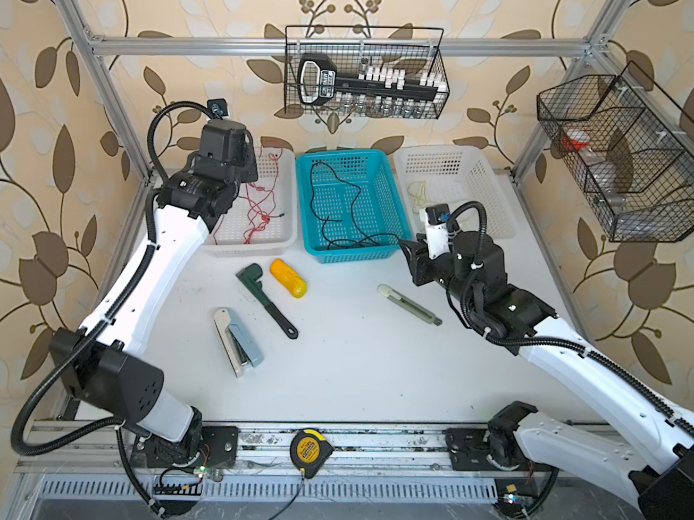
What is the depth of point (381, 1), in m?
0.864
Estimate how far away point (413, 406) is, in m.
0.811
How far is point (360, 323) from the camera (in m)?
0.917
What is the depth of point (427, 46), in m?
0.910
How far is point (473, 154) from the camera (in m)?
1.137
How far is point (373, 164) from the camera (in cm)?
113.7
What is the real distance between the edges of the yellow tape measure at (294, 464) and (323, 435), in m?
0.069
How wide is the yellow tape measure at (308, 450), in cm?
7.3
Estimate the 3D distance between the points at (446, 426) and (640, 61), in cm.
83.4
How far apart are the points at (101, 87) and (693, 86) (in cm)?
125.7
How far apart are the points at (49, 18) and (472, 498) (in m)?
1.287
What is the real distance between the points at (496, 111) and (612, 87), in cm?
28.1
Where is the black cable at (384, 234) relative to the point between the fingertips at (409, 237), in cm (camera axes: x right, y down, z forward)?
0.5, 1.0, 28.4
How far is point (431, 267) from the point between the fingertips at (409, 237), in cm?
11.5
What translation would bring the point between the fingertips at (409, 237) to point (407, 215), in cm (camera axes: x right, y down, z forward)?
4.9, -4.2, 21.5
